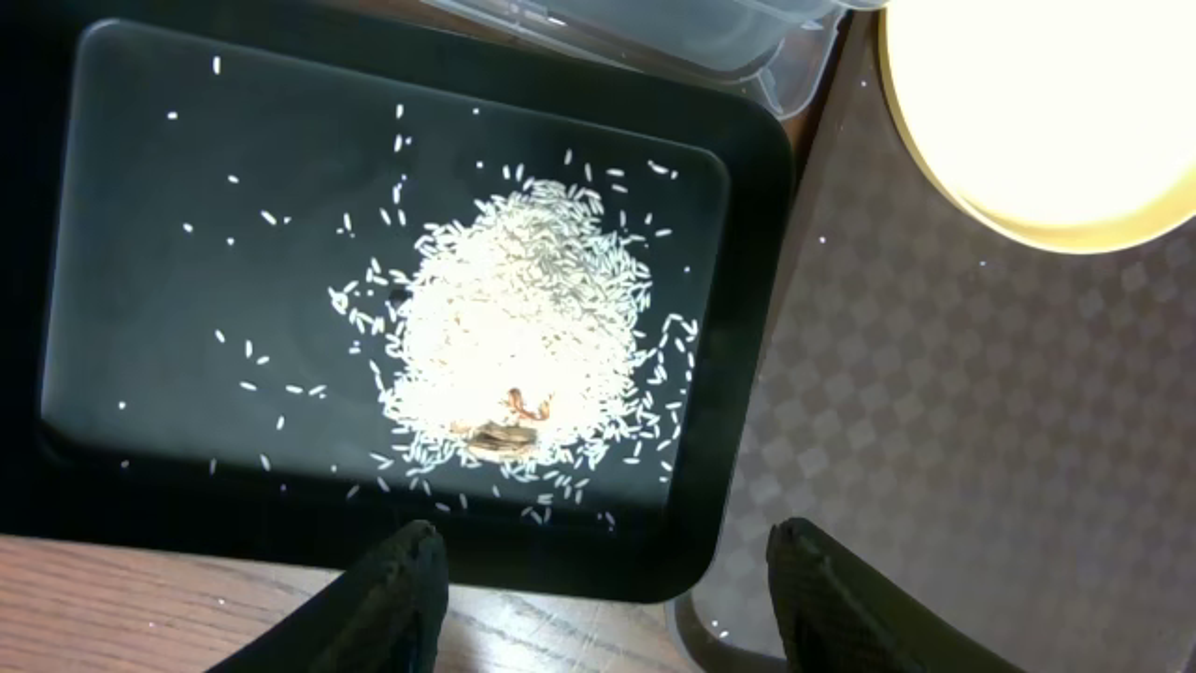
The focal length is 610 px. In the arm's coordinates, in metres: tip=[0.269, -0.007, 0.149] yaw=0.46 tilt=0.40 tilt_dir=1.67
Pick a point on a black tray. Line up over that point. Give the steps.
Black tray: pixel (284, 124)
Spot straight below the gripper: (545, 387)
Gap right in the image ≈ -0.097 m
Gap up in the image ≈ 0.100 m
Image right, in the arm's axes = (cos(yaw), sin(yaw)) = (cos(0.46), sin(0.46)) = (0.896, 0.444)
Image up, in the arm's axes = (-sin(yaw), cos(yaw)) = (-0.444, 0.896)
Move = gap right × image right + gap up × image up = -0.097 × (0.896, 0.444) + 0.100 × (-0.444, 0.896) = (-0.131, 0.047) m
Target = tip + move = (0.269, -0.007) + (-0.131, 0.047) = (0.138, 0.040) m
Length of the move = √((-0.131)² + 0.047²) = 0.139 m
Lined up to begin with (within 0.02 m)? 0.139 ≥ 0.02, so no
